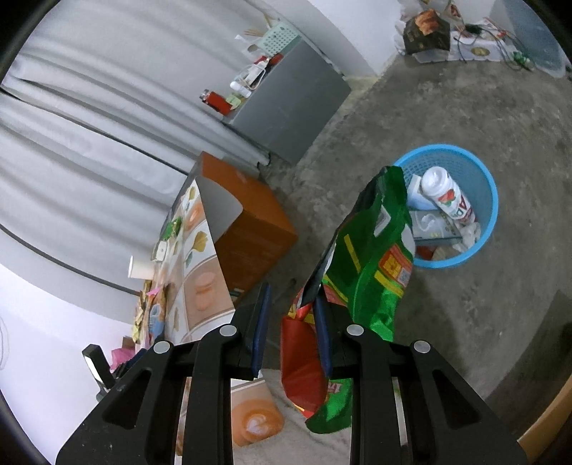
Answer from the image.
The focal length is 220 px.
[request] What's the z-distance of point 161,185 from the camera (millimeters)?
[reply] 1017 mm
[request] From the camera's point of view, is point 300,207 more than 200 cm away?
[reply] no
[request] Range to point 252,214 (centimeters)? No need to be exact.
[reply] 74 cm
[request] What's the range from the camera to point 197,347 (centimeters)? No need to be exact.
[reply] 7 cm
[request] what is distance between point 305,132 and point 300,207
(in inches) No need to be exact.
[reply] 15 in
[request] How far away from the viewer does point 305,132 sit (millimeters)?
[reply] 1004 mm
